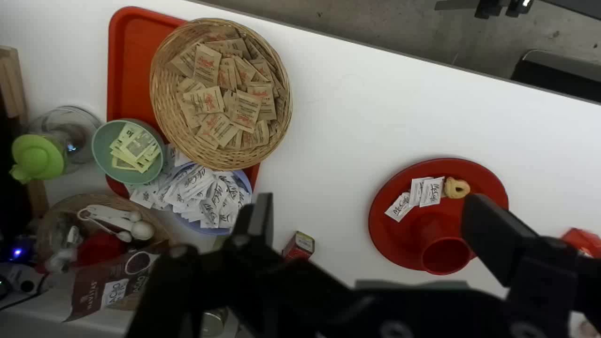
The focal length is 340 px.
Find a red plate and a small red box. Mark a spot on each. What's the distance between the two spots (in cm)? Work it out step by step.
Red plate: pixel (394, 239), depth ≈ 71.8 cm
Small red box: pixel (299, 244), depth ≈ 70.6 cm
Offset in the image plane ≈ 19.9 cm
Depth offset = 71.8 - 70.6 = 1.2 cm
Total distance = √(offset in the image plane² + depth offset²) = √(19.9² + 1.2²) = 19.9 cm
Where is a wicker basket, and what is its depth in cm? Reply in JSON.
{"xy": [279, 134], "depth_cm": 57.9}
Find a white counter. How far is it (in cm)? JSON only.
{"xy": [338, 118], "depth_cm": 61.8}
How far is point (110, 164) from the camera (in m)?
0.622
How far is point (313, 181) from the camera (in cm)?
67.4
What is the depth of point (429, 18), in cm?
131.9
